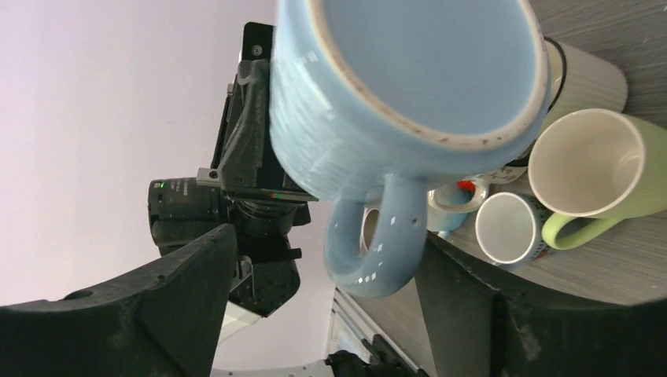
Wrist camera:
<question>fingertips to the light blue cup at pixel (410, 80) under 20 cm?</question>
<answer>Yes.</answer>
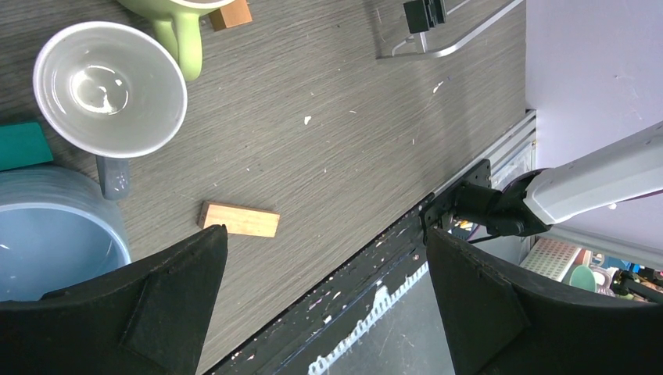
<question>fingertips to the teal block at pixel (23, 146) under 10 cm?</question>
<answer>No.</answer>
